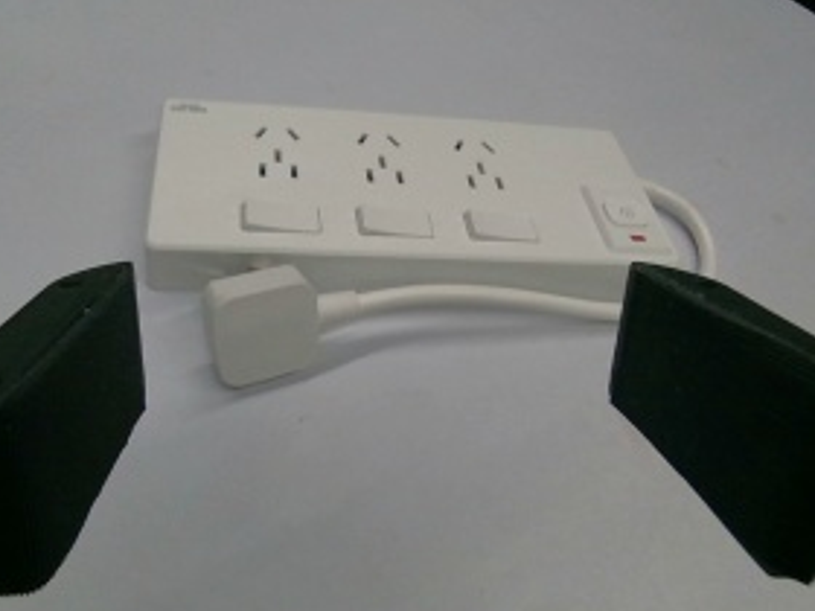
How far from the camera would you say the strip near x=406, y=199 is?
9.9 inches.
At which pixel can you see a plug, and how far away, in inches?
x=260, y=327, 8.0 inches
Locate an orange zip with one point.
I can't spot any orange zip.
